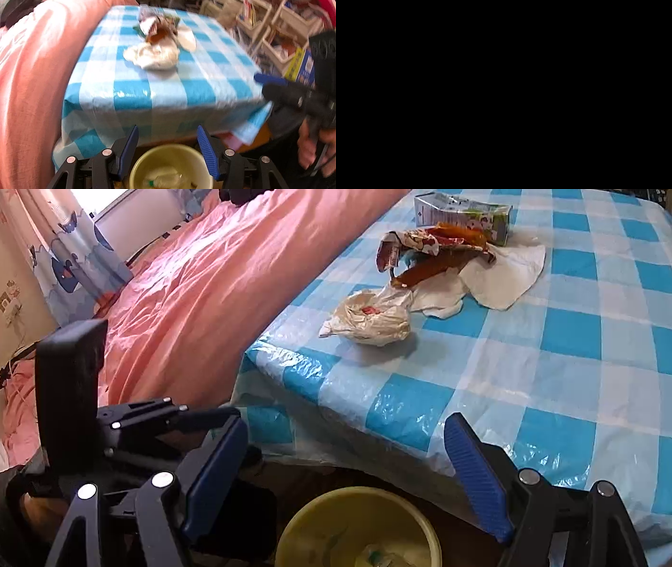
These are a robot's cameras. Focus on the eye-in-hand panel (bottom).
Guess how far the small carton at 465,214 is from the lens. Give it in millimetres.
306 millimetres
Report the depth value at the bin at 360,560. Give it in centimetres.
44.6 centimetres
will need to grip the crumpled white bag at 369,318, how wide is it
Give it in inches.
2.9 inches
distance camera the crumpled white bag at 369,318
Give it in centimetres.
26.3 centimetres
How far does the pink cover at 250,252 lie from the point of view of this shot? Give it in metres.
0.463 metres
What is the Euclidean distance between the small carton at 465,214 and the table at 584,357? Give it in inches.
8.6 inches
